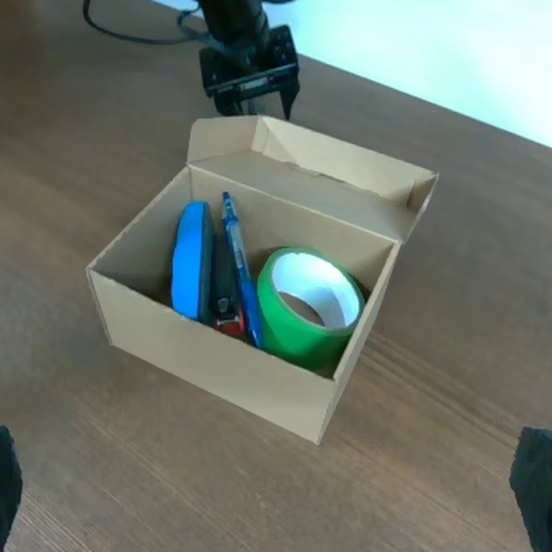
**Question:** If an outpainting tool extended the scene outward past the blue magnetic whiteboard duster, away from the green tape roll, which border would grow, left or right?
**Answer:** Left.

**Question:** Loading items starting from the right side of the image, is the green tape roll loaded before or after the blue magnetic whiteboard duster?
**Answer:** Before.

